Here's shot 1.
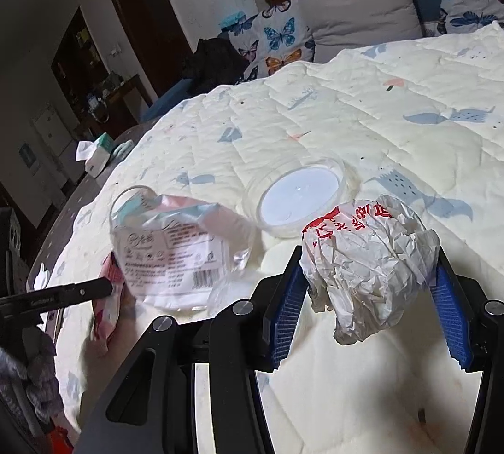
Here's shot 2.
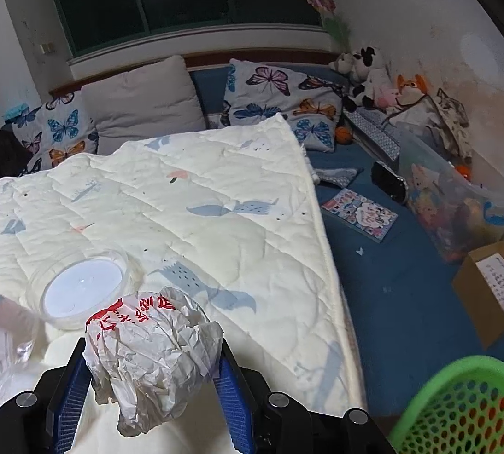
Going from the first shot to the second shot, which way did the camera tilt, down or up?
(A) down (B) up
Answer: B
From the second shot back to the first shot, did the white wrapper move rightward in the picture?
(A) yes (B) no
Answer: A
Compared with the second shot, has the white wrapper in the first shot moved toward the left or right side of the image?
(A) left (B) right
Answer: B
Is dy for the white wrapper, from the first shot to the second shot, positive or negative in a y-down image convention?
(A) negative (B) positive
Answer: B
